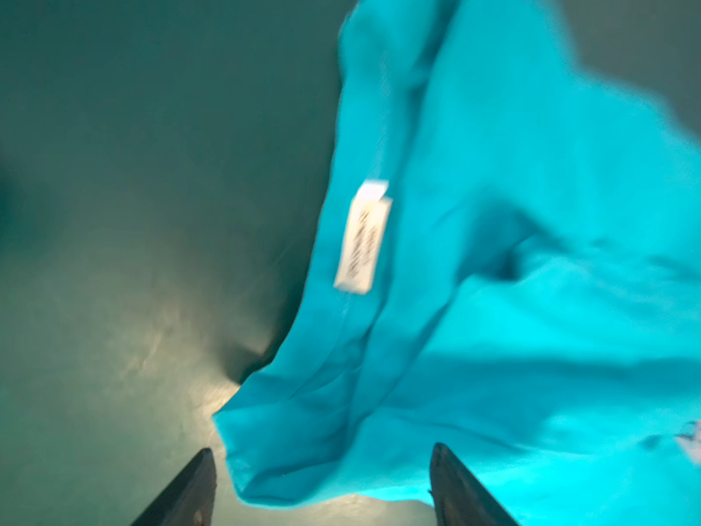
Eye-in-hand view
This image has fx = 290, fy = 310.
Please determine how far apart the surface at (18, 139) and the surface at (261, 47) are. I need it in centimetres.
About 9.8 centimetres.
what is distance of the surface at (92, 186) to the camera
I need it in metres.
Depth: 0.109 metres.
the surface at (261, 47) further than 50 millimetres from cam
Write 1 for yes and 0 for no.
1
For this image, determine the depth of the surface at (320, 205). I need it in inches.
Estimated at 5.1 inches.
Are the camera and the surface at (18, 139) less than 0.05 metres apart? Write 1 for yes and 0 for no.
0
